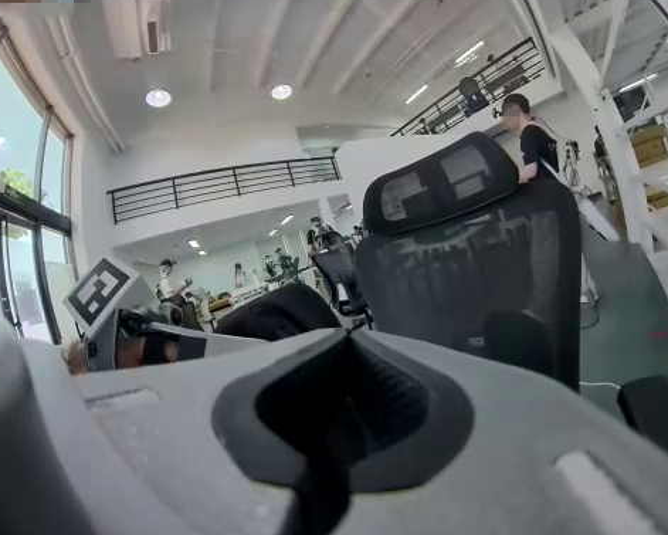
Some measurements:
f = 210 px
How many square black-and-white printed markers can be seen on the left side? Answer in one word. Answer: One
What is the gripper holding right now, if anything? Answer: Nothing, it is empty.
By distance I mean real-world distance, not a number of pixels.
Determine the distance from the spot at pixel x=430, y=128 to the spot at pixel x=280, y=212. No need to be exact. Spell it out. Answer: Four hundred thirty centimetres.
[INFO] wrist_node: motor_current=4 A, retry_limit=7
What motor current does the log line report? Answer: The log line reports a motor current of 4 A.
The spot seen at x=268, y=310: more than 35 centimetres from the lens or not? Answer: No.
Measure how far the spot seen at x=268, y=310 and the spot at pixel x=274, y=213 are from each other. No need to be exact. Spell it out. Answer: Five hundred thirty-three centimetres.
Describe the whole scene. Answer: This is a wide-angle view of a bright indoor workspace with white walls, a high ceiling and upper levels with dark railings. A black mesh office chair stands in front of the camera, with several people and more furniture in the background. Tall windows line the left side, and parts of the gripper fill the bottom of the view.
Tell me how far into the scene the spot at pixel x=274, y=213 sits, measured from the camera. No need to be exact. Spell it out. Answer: Five hundred fourteen centimetres.
